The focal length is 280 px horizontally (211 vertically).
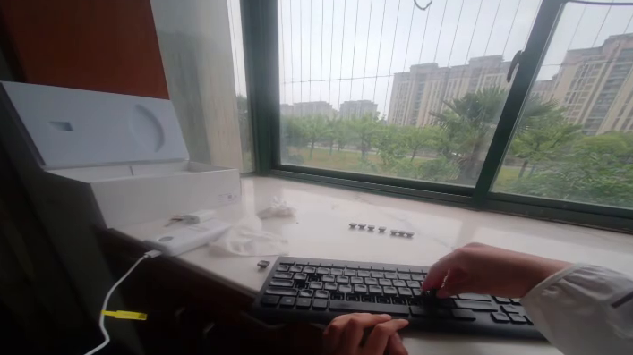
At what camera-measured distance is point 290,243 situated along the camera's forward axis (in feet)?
1.702

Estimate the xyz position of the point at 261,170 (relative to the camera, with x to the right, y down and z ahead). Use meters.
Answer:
(-0.259, -0.027, 1.401)

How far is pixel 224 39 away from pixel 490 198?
2.073m

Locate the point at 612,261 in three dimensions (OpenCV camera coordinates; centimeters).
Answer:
(62.9, 22.8, 49.8)

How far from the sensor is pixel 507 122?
75.4 cm

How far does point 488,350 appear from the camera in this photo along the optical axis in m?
0.223

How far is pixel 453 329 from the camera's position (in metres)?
0.255

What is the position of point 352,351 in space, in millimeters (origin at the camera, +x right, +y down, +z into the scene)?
(32, 213, 215)

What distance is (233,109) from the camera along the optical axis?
2.238 metres

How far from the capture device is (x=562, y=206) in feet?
2.293

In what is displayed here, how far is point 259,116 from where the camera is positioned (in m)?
1.329

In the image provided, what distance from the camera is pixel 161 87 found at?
36.17 inches

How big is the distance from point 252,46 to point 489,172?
106.3cm

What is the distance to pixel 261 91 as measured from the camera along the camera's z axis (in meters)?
1.281

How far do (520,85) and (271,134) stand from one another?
0.933 m
